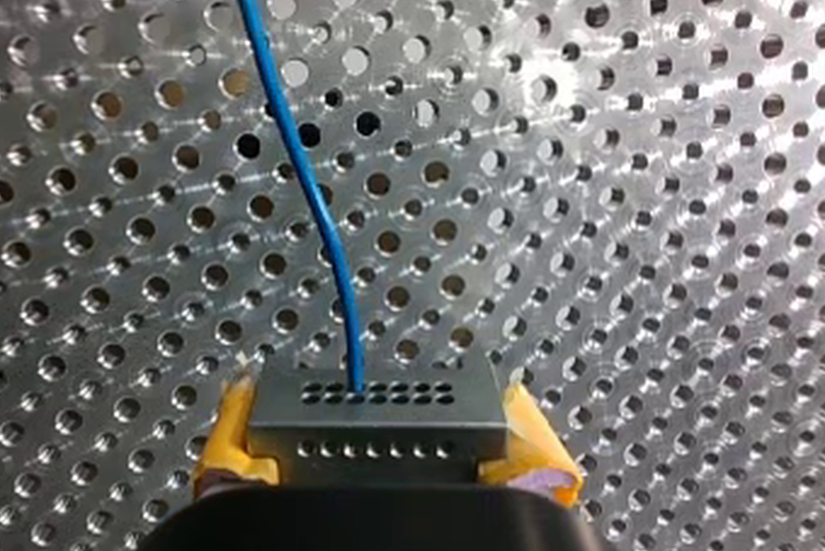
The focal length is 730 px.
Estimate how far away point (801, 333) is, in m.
0.28
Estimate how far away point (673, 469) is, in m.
0.29
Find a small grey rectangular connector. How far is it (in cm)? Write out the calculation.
Pixel: (411, 430)
Opposite edges: (251, 422), (503, 422)
Size in pixels = 503 - 251 = 252 px
Actual size ≈ 4.2 cm
Depth = focal length × actual size / size in pixels = 730 × 4.2 / 252 = 12.2 cm
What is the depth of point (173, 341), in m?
0.26
